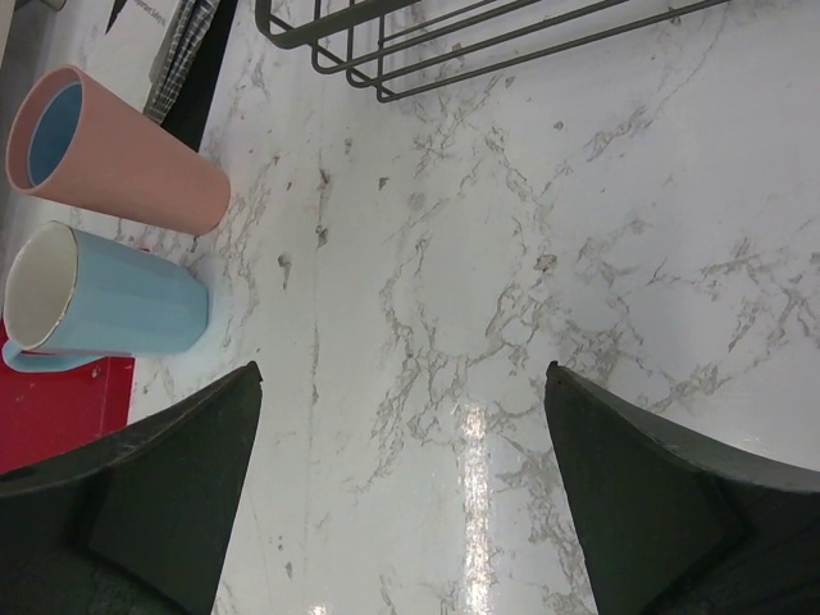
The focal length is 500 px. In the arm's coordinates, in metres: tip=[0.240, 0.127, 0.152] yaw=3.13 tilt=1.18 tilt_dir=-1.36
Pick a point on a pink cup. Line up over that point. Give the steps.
Pink cup: pixel (109, 163)
Going straight down, the gripper lands at: (527, 404)
Error right in the picture ≈ -0.227 m
Error up in the picture ≈ 0.153 m
Picture right, in the arm's axes = (cos(yaw), sin(yaw)) = (cos(3.13), sin(3.13)) = (-1.000, 0.012)
Picture up, in the arm's axes = (-sin(yaw), cos(yaw)) = (-0.012, -1.000)
Move = error right × picture right + error up × picture up = -0.227 × (-1.000, 0.012) + 0.153 × (-0.012, -1.000) = (0.225, -0.156) m
New position = tip + move = (0.240, 0.127) + (0.225, -0.156) = (0.465, -0.029) m
Length of the move = √(0.225² + (-0.156)²) = 0.274 m
Lined up before the move (within 0.02 m)? 0.274 ≥ 0.02, so no
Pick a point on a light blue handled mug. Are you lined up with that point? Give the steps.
Light blue handled mug: pixel (90, 297)
Going straight down, the gripper lands at: (527, 404)
Error right in the picture ≈ -0.234 m
Error up in the picture ≈ 0.066 m
Picture right, in the arm's axes = (cos(yaw), sin(yaw)) = (cos(3.13), sin(3.13)) = (-1.000, 0.012)
Picture up, in the arm's axes = (-sin(yaw), cos(yaw)) = (-0.012, -1.000)
Move = error right × picture right + error up × picture up = -0.234 × (-1.000, 0.012) + 0.066 × (-0.012, -1.000) = (0.233, -0.069) m
New position = tip + move = (0.240, 0.127) + (0.233, -0.069) = (0.473, 0.058) m
Length of the move = √(0.233² + (-0.069)²) = 0.243 m
Lined up (within 0.02 m)? 0.243 ≥ 0.02, so no
